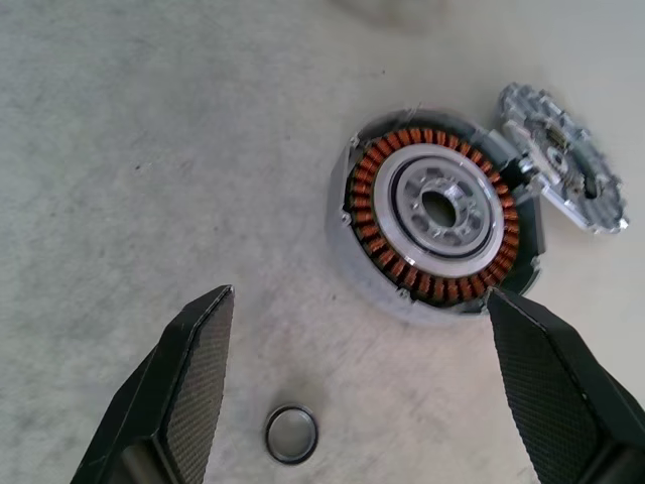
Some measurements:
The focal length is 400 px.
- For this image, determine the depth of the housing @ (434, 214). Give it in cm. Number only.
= 17
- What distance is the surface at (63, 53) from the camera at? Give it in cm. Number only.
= 16
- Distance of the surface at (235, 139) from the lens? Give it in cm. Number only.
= 17
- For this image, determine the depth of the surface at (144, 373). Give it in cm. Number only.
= 7
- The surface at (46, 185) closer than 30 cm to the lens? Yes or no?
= yes
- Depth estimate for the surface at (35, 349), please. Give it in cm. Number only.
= 12
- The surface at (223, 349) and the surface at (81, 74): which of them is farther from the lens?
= surface at (81, 74)
